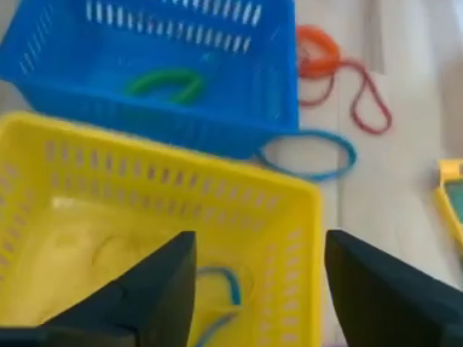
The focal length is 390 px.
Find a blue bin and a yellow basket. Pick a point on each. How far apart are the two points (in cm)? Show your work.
Blue bin: at (121, 17), depth ≈ 26.7 cm
Yellow basket: at (77, 197), depth ≈ 21.4 cm
Difference across the image ≈ 12.1 cm
Depth difference = 26.7 - 21.4 = 5.3 cm
Distance = sqrt(difference across the image^2 + depth difference^2) = sqrt(12.1^2 + 5.3^2) = 13.2 cm
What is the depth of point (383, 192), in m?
0.276
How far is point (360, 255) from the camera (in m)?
0.087
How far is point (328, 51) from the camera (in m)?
0.326
